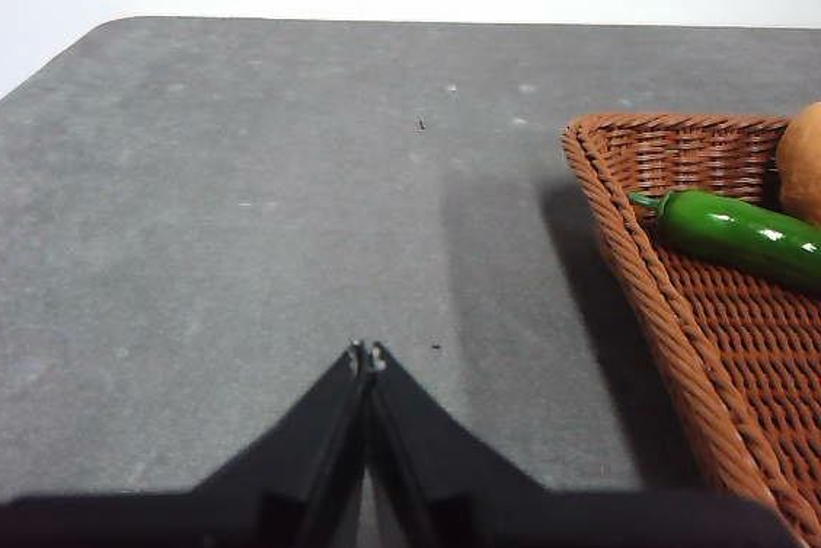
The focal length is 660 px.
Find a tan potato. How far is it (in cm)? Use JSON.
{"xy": [799, 146], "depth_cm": 33.5}
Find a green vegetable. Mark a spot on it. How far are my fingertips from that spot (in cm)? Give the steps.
Where the fingertips would meet: pixel (371, 390), depth ≈ 12.3 cm
Green vegetable: pixel (744, 236), depth ≈ 31.2 cm
Forward = object depth - fingertip depth = 31.2 - 12.3 = 18.9 cm
Right of the fingertips ≈ 17.6 cm
Down from the fingertips ≈ -2.7 cm
Straight-line distance = √(forward² + right² + down²) = √(18.9² + 17.6² + (-2.7)²) = 26.0 cm
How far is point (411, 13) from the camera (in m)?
0.728
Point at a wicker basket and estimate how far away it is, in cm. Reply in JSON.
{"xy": [735, 340], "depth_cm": 28.8}
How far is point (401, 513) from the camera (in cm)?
8.8
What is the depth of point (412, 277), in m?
0.344
